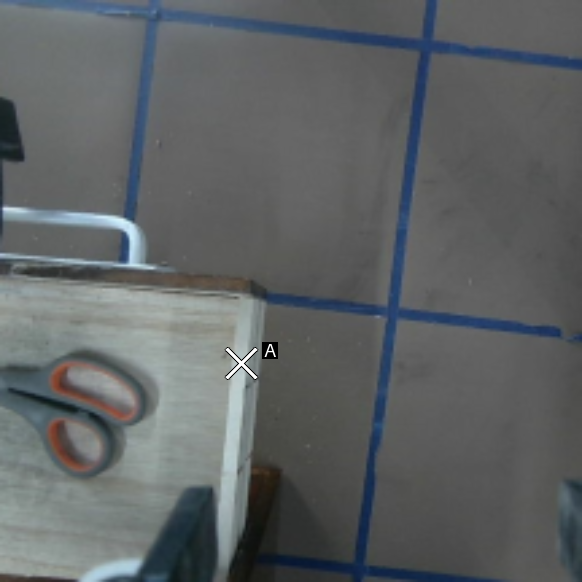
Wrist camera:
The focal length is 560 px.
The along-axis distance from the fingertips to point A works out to 0.183 meters.
